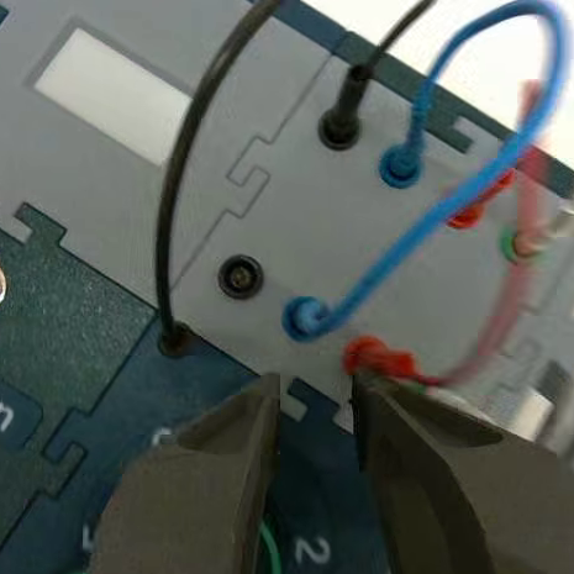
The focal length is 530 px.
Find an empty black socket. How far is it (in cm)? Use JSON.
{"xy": [238, 274], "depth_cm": 15.9}
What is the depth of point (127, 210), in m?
0.161
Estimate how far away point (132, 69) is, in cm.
16.6
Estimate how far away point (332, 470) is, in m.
0.155
